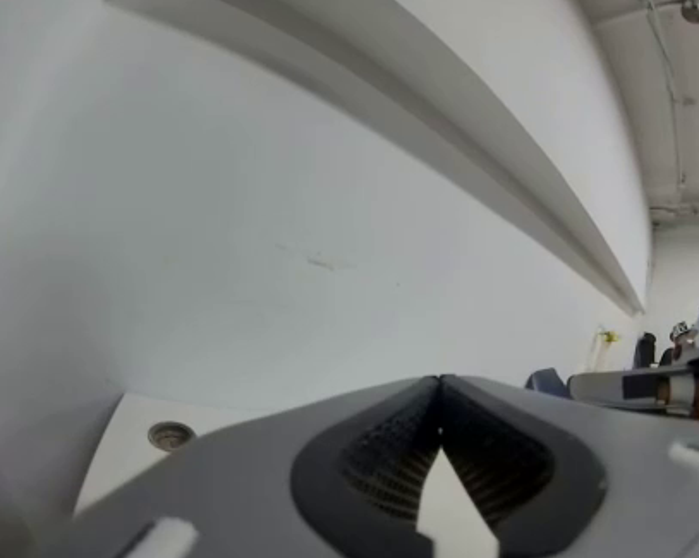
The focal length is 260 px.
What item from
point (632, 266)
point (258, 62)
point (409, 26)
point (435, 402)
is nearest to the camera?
point (435, 402)

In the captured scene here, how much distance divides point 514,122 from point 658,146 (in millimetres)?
3131

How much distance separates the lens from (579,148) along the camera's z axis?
61.7 cm

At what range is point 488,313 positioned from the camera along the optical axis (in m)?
0.711

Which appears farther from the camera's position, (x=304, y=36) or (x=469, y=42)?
(x=304, y=36)

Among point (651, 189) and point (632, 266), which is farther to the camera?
point (651, 189)

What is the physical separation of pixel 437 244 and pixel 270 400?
493 millimetres

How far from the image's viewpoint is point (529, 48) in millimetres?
451

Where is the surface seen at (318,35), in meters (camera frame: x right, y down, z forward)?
(-0.100, -0.497, 0.423)

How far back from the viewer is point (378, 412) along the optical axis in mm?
82

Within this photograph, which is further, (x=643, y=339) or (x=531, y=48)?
(x=643, y=339)

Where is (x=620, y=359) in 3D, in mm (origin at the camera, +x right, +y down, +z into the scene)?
(2979, 1060, 1873)

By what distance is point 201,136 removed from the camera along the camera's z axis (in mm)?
390

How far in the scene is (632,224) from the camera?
1.175 metres

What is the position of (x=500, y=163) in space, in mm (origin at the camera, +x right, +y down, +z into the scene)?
(449, -358, 652)

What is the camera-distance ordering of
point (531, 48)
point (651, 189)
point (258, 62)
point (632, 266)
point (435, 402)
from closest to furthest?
point (435, 402) < point (258, 62) < point (531, 48) < point (632, 266) < point (651, 189)

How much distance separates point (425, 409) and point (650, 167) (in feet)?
13.134

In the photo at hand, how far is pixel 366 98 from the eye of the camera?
487 mm

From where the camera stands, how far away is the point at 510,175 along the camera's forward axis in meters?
0.687

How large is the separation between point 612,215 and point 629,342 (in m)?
2.691

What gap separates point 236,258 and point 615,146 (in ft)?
6.468

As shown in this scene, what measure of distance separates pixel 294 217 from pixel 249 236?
8.3 centimetres

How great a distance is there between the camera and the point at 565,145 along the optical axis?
56.1 centimetres
